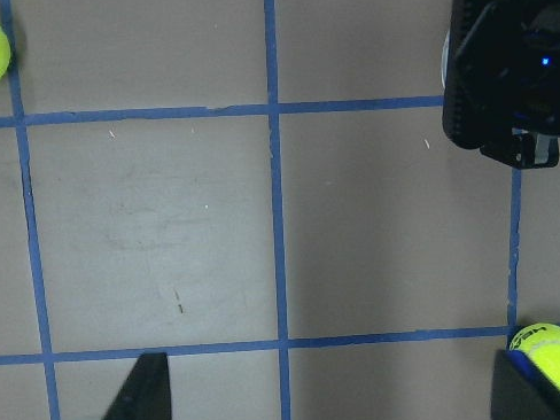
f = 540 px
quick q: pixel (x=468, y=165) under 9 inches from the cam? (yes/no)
No
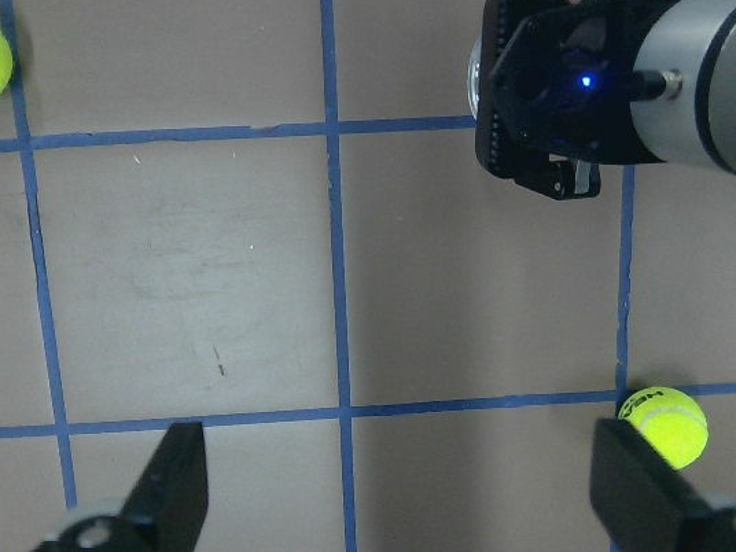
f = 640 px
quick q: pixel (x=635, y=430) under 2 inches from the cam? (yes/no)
No
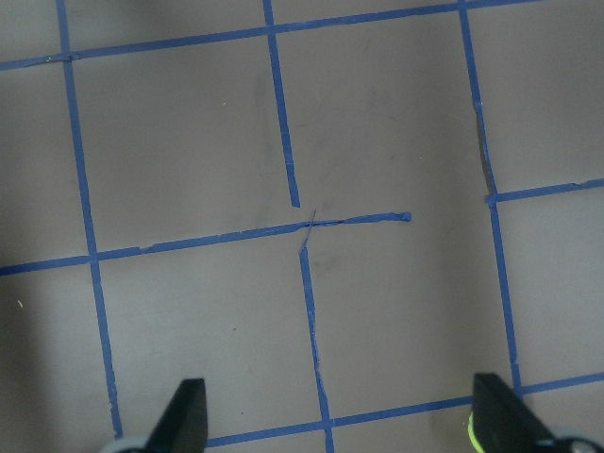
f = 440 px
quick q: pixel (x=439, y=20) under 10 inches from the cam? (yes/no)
No
